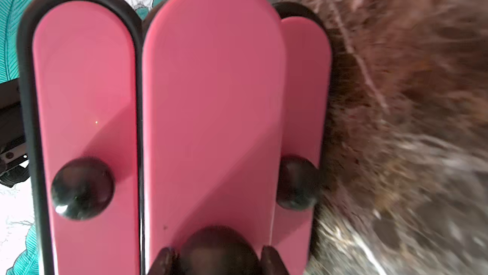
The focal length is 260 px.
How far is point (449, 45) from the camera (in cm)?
10.1
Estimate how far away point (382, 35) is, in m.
0.132
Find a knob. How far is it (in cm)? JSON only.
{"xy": [82, 188], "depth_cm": 12.7}
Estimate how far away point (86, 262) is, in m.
0.153
